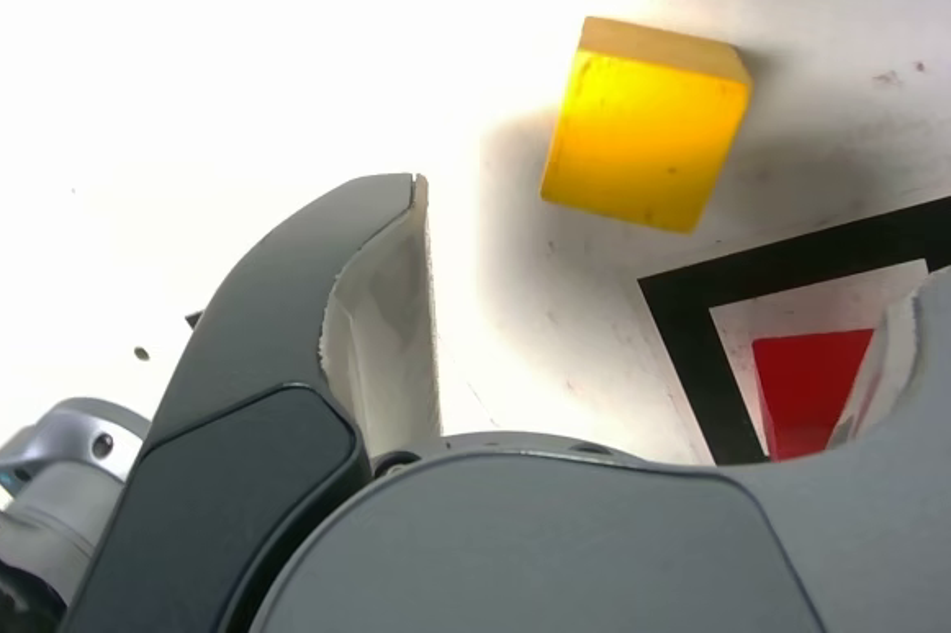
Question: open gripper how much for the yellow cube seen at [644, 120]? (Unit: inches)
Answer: 1.6 in

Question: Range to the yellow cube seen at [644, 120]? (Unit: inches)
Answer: 5.9 in

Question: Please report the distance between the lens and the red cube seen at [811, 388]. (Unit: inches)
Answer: 7.5 in

